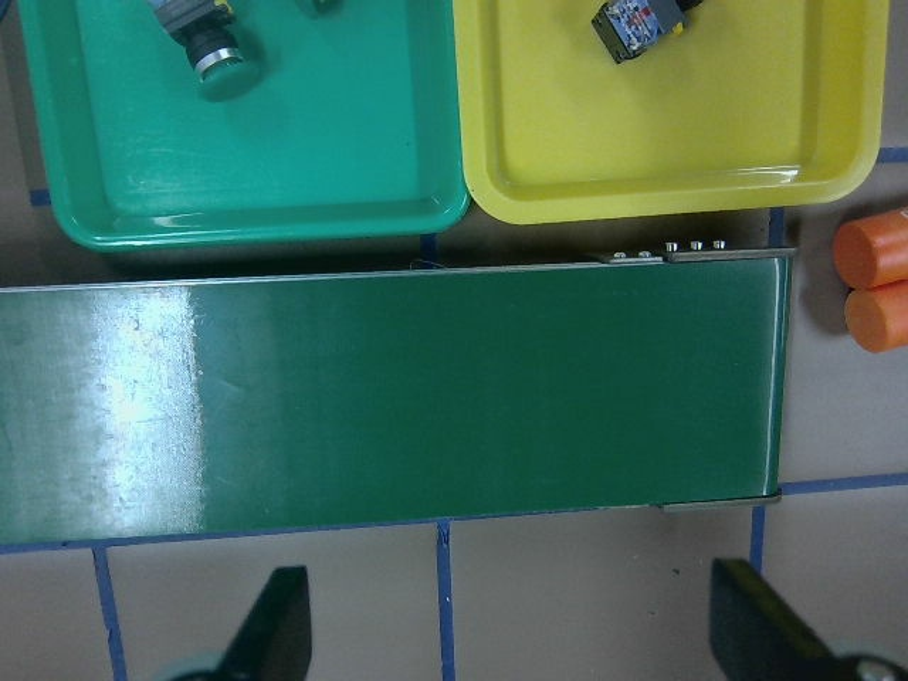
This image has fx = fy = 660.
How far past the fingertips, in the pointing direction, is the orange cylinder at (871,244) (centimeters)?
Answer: About 27.4 centimeters, forward only.
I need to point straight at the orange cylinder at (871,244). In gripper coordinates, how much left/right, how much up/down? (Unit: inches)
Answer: The gripper should go 10.0 inches right and 3.5 inches up.
